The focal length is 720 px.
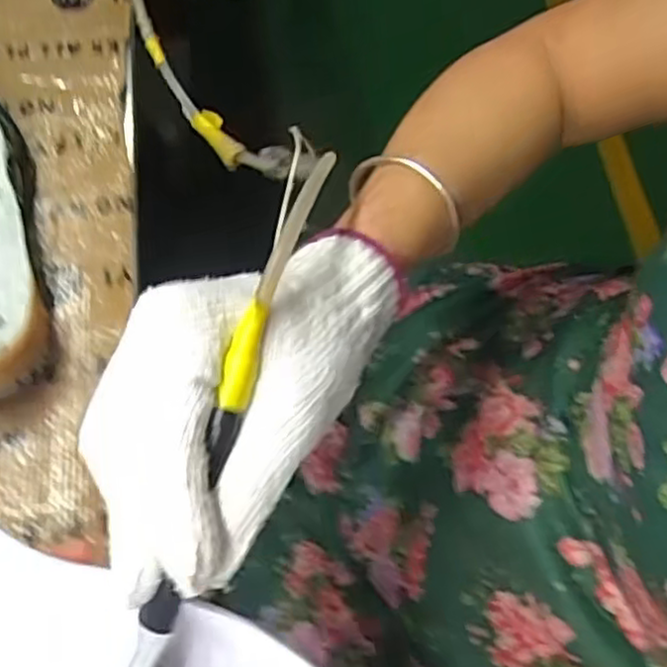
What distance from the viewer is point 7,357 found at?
14.49 inches

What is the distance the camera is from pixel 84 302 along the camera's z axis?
44.5cm

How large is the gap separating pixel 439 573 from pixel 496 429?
9.1 cm

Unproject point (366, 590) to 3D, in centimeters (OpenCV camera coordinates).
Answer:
(1.9, 17.8, 53.5)

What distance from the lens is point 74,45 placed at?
0.52 meters

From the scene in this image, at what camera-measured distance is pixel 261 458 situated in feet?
0.82

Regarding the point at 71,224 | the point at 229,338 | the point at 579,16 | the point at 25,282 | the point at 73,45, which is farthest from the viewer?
the point at 73,45

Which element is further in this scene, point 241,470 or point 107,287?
point 107,287

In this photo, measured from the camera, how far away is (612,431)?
317 millimetres

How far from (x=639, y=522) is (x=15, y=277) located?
0.34 metres

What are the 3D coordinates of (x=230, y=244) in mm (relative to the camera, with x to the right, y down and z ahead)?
(-192, -163, 1287)

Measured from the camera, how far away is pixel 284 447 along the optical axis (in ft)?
0.83

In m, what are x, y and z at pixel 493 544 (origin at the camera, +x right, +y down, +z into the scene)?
(0.081, 0.110, 0.413)

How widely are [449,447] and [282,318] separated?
23.0 cm

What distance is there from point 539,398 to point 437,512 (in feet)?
0.30

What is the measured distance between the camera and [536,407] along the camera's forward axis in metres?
0.43

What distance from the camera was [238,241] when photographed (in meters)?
1.29

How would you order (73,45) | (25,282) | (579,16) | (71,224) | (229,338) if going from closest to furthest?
(229,338)
(579,16)
(25,282)
(71,224)
(73,45)

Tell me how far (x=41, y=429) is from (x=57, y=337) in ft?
0.19

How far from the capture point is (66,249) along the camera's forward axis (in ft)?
1.50

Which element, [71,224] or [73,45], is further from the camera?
[73,45]

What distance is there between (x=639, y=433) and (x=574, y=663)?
0.523 ft

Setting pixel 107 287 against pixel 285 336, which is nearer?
pixel 285 336
